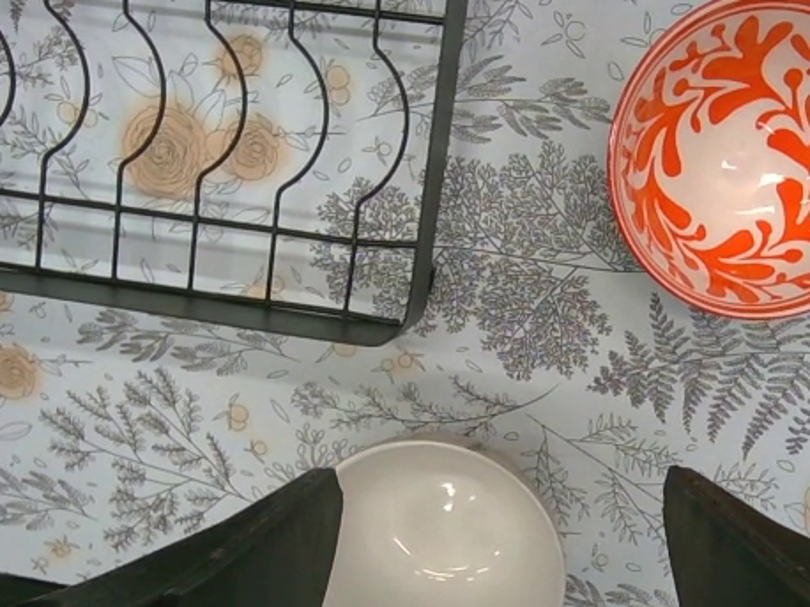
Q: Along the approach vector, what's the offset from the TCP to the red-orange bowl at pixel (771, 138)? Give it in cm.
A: 18.4
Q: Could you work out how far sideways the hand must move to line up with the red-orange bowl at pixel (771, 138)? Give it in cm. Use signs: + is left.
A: -11.1
